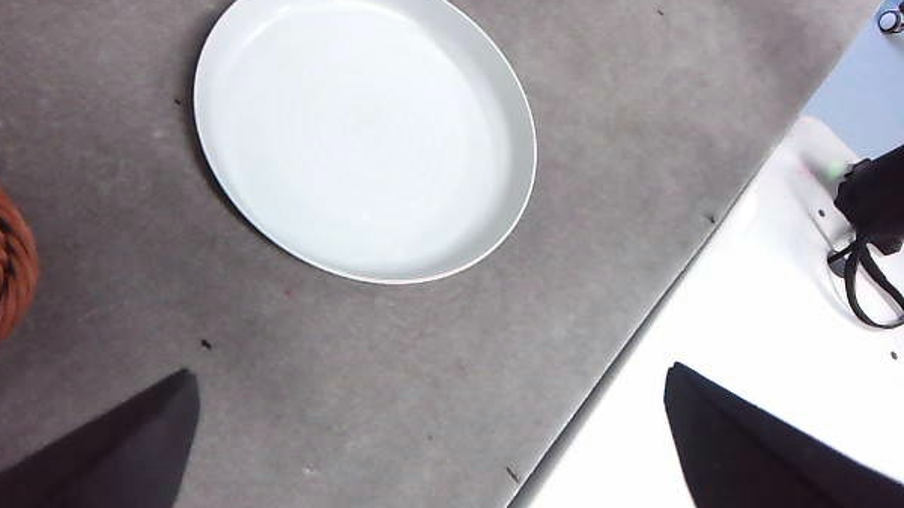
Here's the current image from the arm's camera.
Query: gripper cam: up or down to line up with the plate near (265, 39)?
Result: Up.
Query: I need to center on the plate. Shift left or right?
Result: Left.
